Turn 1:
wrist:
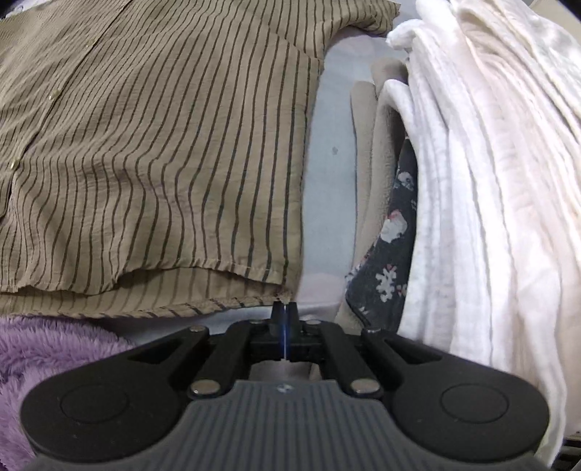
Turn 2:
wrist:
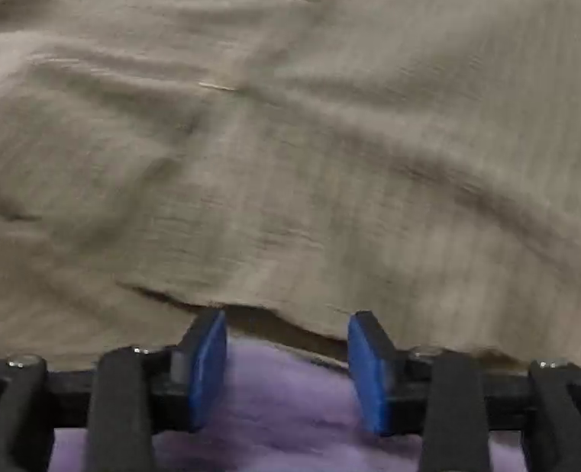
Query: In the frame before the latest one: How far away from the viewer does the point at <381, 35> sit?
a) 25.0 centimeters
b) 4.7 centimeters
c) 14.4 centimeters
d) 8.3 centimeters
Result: a) 25.0 centimeters
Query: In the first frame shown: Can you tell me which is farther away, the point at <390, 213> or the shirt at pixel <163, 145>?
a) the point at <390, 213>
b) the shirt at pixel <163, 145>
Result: b) the shirt at pixel <163, 145>
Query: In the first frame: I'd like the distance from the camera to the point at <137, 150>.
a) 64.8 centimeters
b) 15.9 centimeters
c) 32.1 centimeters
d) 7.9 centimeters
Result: b) 15.9 centimeters
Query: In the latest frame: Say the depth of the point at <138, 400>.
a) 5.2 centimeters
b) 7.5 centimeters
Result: b) 7.5 centimeters
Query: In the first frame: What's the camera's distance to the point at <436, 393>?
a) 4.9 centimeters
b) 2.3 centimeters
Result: a) 4.9 centimeters
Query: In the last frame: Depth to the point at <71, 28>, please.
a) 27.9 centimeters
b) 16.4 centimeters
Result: a) 27.9 centimeters
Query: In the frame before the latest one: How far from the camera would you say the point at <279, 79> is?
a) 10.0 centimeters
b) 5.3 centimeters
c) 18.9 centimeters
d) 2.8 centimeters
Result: c) 18.9 centimeters
